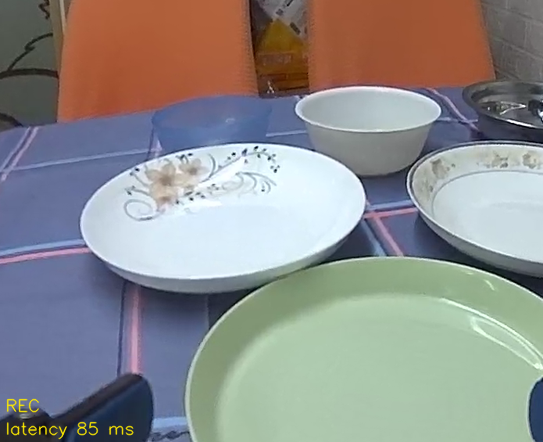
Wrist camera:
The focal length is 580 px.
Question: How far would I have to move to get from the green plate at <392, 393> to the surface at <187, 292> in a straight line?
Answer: 132 millimeters

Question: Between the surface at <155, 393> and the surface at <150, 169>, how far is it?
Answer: 203 millimeters

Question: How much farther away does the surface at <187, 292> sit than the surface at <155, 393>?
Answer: 67 millimeters

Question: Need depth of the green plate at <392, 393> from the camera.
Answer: 248 millimeters

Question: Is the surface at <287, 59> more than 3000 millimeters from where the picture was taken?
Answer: Nope

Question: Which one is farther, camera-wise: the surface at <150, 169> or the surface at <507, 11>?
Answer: The surface at <507, 11>

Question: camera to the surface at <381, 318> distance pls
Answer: 294 millimeters

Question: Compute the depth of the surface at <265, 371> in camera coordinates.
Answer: 266 millimeters

